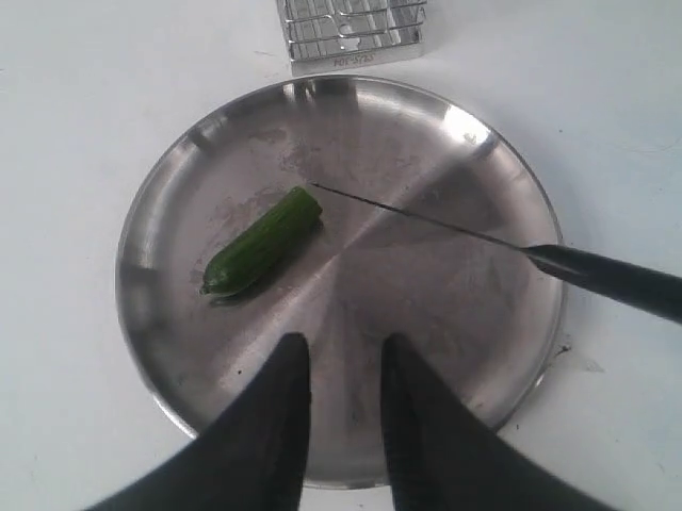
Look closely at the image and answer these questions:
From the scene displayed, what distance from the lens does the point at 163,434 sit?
0.921 ft

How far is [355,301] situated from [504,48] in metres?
0.248

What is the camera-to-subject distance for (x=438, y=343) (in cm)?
30.0

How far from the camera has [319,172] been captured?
0.353 metres

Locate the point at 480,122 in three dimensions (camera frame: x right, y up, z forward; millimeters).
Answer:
(97, 75, 363)

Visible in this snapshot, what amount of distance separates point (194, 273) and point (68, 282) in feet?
0.256

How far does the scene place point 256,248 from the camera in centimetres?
30.3

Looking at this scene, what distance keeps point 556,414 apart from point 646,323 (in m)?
0.080

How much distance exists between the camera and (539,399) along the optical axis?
28.5cm

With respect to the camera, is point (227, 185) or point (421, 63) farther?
point (421, 63)

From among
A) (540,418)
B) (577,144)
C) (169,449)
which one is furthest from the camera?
(577,144)

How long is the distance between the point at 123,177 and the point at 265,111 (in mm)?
108

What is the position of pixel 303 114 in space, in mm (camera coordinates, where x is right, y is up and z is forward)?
(-25, 82, 366)

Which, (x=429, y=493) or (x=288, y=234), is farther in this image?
(x=288, y=234)

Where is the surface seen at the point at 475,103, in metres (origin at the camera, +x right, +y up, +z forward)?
(0.102, 0.096, 0.392)

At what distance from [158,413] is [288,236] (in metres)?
0.121

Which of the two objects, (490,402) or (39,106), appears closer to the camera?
(490,402)

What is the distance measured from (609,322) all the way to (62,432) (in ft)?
1.015

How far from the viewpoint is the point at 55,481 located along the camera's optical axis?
10.72 inches

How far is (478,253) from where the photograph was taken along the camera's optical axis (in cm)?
32.5

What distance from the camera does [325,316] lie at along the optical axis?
0.309 m

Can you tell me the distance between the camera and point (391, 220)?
0.338m

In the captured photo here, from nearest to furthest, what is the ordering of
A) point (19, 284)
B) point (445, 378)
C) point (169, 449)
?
point (169, 449) → point (445, 378) → point (19, 284)
